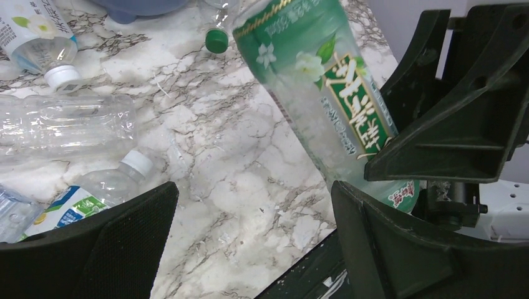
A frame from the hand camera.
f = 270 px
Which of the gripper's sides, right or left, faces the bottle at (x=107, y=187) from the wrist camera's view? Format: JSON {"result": "left"}
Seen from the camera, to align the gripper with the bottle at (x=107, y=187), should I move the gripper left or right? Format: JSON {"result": "left"}
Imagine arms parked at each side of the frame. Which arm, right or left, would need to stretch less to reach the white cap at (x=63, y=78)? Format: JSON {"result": "left"}
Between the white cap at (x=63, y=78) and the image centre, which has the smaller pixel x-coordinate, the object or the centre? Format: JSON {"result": "the object"}
